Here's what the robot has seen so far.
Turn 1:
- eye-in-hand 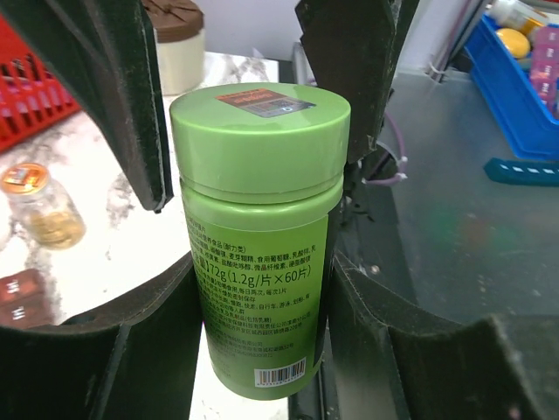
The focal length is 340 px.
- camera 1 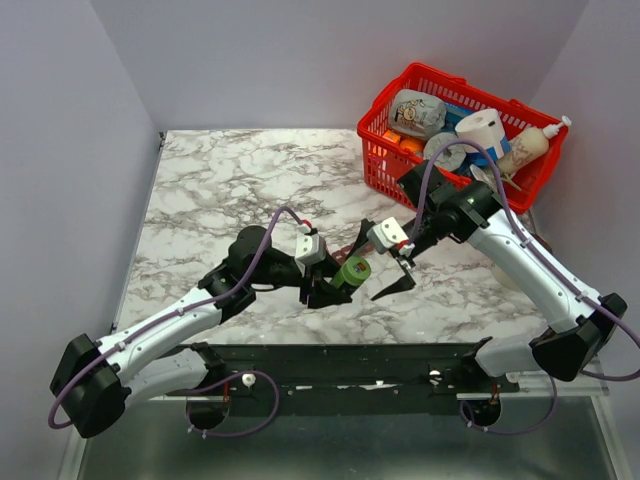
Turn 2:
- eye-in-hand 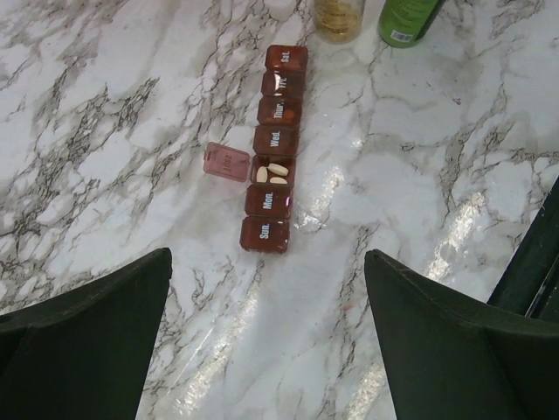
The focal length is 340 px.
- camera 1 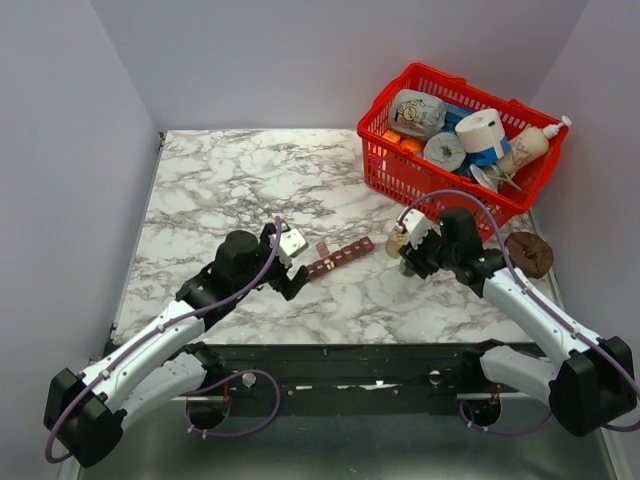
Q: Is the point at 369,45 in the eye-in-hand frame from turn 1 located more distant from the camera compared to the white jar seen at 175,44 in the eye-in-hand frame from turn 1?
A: No
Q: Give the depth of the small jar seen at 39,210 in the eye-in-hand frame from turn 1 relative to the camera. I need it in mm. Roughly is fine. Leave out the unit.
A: 317
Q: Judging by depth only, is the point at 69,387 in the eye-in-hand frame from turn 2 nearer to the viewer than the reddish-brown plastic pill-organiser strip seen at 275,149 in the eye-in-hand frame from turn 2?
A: Yes
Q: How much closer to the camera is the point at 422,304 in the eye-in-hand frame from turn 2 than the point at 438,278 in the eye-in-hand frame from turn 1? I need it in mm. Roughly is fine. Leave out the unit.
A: 338
